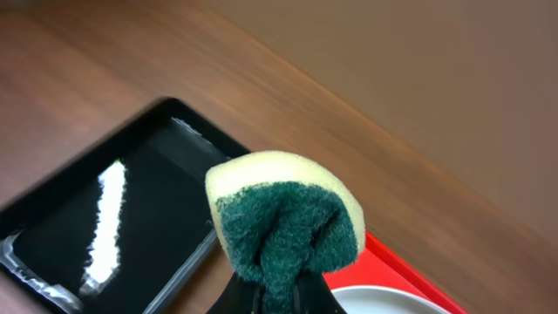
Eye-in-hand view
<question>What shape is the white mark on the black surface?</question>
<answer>It is a long, narrow strip.</answer>
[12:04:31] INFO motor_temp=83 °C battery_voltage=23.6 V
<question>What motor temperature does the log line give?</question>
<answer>83 °C</answer>
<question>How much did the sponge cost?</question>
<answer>Can't tell from the photo.</answer>
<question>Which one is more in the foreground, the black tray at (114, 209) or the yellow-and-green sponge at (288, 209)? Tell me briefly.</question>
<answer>the yellow-and-green sponge</answer>
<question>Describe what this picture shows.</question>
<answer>A gripper is at a bent sponge with a pale yellow side and a dark green side, above a brown wooden-looking surface with a black tray on the left and something red and white at the lower right.</answer>
